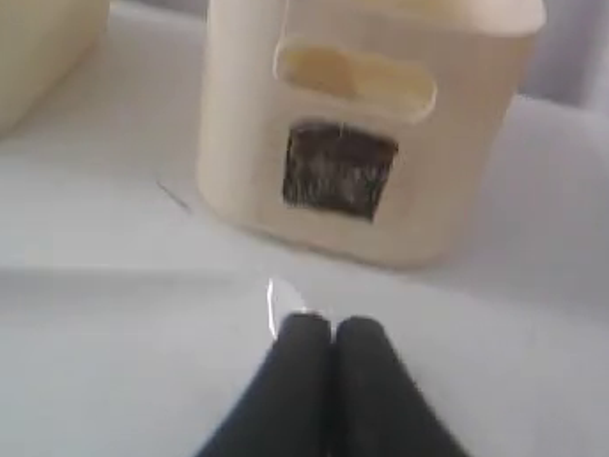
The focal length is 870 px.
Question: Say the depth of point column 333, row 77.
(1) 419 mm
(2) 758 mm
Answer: (1) 419 mm

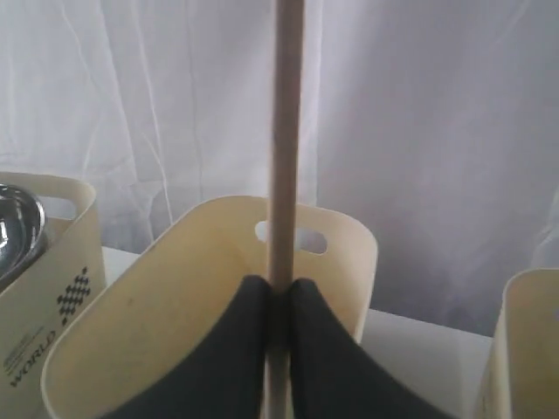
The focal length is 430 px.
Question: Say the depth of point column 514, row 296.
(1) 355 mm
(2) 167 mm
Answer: (1) 355 mm

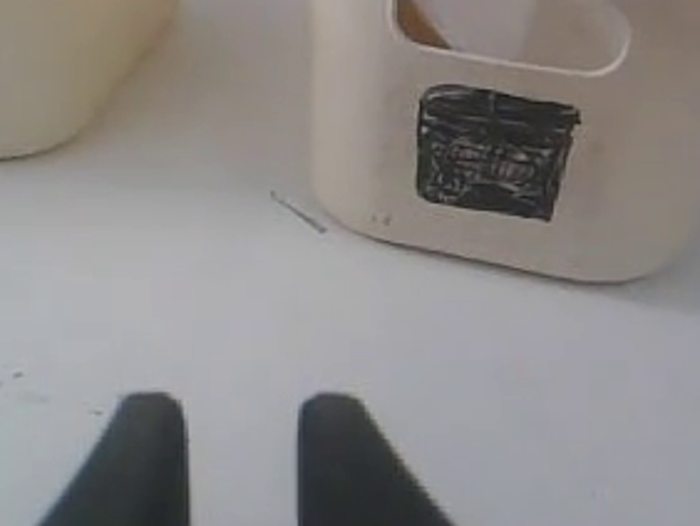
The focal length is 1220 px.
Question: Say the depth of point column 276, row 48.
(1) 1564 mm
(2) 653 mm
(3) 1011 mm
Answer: (2) 653 mm

